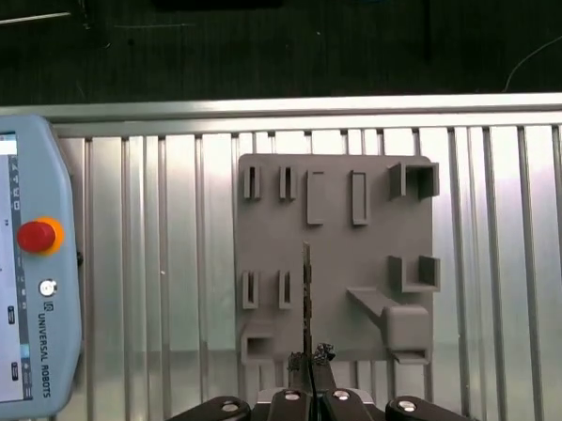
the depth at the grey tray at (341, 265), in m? Roughly 0.392 metres.
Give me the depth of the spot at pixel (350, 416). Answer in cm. Roughly 10.4 centimetres.
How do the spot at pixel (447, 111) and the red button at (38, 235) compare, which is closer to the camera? The red button at (38, 235).
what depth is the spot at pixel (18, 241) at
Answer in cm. Roughly 33.7 centimetres.
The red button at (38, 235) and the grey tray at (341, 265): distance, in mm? Roughly 293 millimetres.
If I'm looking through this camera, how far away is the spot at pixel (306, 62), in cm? Roughly 124.4 centimetres.
